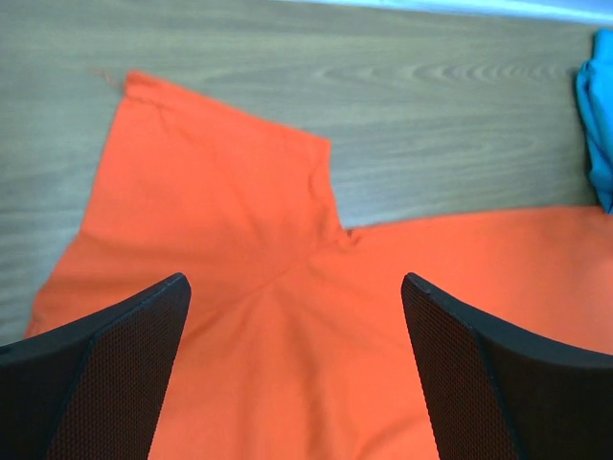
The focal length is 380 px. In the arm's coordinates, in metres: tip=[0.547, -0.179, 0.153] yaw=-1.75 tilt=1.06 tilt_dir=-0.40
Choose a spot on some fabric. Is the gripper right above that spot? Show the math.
Fabric: at (294, 364)
Spot straight below the gripper: (234, 285)
Gap right in the image ~ 0.047 m
Gap up in the image ~ -0.058 m
Image right, in the arm's axes = (cos(yaw), sin(yaw)) = (cos(-1.75), sin(-1.75)) = (-0.178, -0.984)
Image up, in the arm's axes = (-sin(yaw), cos(yaw)) = (0.984, -0.178)
Move = gap right * image right + gap up * image up = 0.047 * (-0.178, -0.984) + (-0.058) * (0.984, -0.178) = (-0.065, -0.036) m
Goal = tip + move = (0.547, -0.179) + (-0.065, -0.036) = (0.482, -0.215) m
Length of the move = sqrt((-0.065)**2 + (-0.036)**2) = 0.074 m
Lined up (within 0.02 m)? 0.074 >= 0.02, so no
